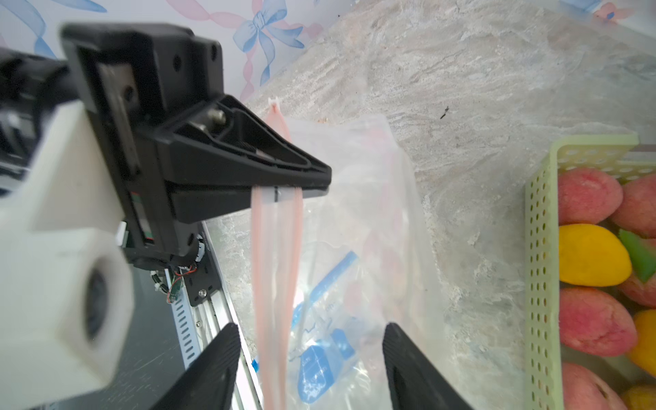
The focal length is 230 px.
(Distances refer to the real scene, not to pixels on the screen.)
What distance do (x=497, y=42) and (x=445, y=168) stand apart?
0.23m

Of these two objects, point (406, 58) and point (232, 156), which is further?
point (406, 58)

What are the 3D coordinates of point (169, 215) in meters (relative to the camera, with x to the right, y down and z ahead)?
(-0.070, 0.005, 0.113)

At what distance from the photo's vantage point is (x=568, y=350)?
258 millimetres

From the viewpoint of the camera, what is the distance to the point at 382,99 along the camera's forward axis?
43.0 centimetres

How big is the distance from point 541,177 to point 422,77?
24.7 cm

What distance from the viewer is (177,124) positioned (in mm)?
99

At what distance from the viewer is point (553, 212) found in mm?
233

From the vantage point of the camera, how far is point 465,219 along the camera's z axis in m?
0.33

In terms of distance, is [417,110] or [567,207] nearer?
[567,207]

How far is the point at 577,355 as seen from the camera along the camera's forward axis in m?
0.25

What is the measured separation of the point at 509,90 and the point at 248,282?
0.52 m

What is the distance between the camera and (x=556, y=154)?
24.3cm

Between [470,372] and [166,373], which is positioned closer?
[470,372]

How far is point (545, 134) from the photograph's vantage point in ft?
1.07

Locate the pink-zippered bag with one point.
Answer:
[358,220]

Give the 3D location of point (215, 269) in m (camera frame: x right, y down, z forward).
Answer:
(-0.190, 0.115, 0.444)

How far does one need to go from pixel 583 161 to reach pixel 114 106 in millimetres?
408
